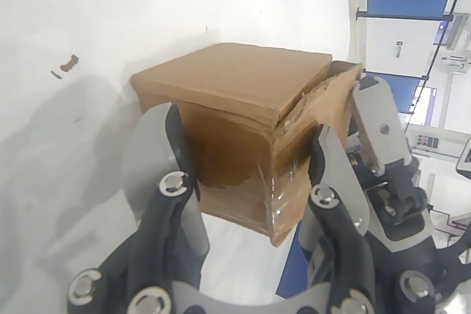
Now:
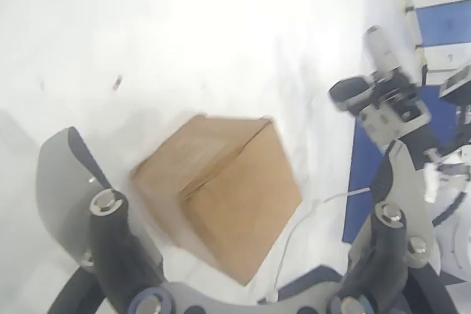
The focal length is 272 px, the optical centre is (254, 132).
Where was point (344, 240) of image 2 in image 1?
[278, 293]
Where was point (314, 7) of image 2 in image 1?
[314, 45]
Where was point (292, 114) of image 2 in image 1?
hidden
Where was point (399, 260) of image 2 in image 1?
on the gripper
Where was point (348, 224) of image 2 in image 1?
[285, 276]
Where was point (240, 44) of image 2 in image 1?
hidden
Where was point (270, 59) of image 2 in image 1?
hidden
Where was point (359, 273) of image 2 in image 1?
on the gripper
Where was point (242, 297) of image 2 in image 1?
out of view
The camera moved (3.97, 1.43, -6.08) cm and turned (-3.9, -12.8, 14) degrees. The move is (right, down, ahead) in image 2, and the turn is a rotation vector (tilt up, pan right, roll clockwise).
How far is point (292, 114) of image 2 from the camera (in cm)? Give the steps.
In image 1: hidden, so can't triangulate
Depth by eye ≈ 37.6 cm
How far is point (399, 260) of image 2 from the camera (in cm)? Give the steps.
In image 1: it moves with the camera, so can't triangulate
Depth by eye ≈ 7.1 cm
